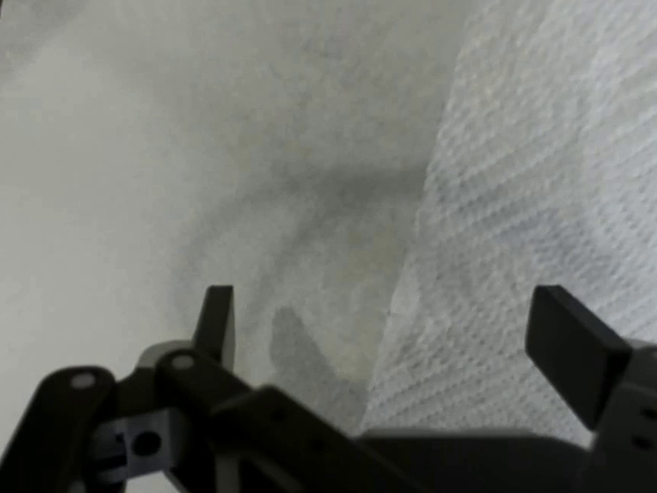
Distance of the point at (265,229) from the lens?
~191 millimeters

Distance of the point at (617,447) from the lens?
~88 millimeters

Distance of the point at (89,137) from the lens?
~189 millimeters

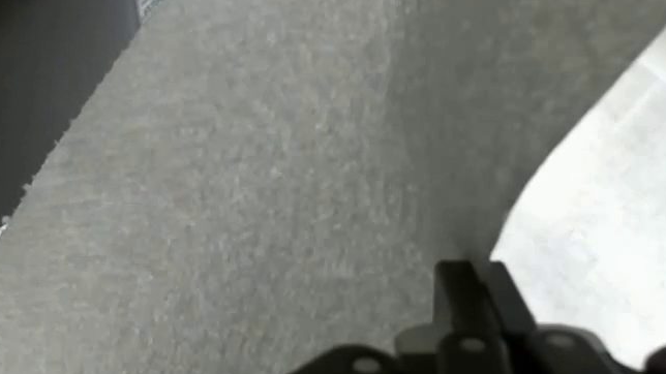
Distance of the point at (404,299) from the lens?
~175 millimeters

Distance of the point at (420,101) from the lens?
~168 millimeters

Distance of the point at (536,88) from the lens?
~156 millimeters

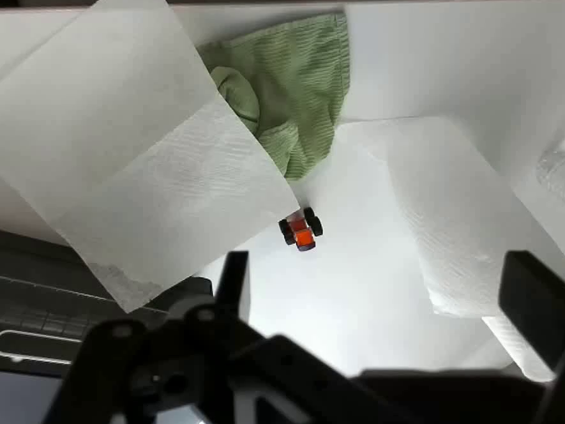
Distance of the point at (515,82) from the lens?
~653 millimeters

Distance of the point at (202,161) from the lens?
~524 millimeters

Distance of the point at (314,74) from the lens?
~576 millimeters

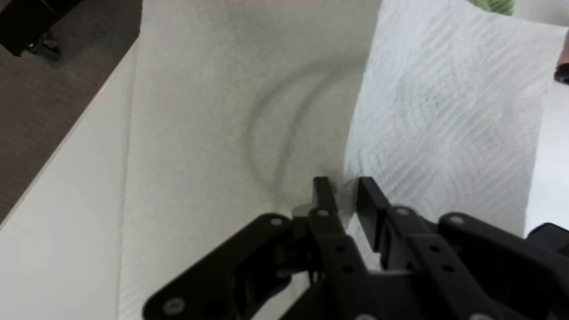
Distance of the point at (135,139) from the lens?
~225 millimeters

Distance of the point at (290,20) from the lens?
~206 millimeters

Distance of the point at (237,135) from the lens?
~229 millimeters

